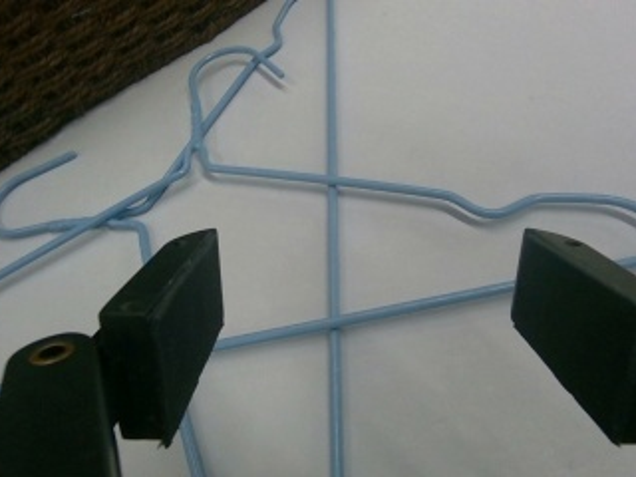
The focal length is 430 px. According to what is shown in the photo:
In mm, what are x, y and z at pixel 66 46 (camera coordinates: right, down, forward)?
(-146, -112, 252)

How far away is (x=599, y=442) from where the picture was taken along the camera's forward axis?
141mm

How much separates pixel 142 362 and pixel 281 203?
15.4cm

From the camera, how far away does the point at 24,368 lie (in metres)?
0.063

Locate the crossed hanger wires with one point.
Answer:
(334, 247)

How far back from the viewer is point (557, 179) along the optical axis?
0.650 ft

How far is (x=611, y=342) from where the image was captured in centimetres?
7.1

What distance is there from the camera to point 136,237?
223mm

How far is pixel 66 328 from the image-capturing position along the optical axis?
20.1 centimetres

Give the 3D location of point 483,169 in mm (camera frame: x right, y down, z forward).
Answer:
(81, -33, 208)

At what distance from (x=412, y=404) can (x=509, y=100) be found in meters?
0.168

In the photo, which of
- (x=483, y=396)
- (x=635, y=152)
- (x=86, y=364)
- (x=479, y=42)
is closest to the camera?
(x=86, y=364)

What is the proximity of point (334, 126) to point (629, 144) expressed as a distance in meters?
0.145

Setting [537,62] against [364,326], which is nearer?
[364,326]

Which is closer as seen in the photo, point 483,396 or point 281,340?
point 483,396

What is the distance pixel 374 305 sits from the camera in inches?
7.14

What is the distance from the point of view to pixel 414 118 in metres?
0.234

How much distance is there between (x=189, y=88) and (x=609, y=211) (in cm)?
24.6
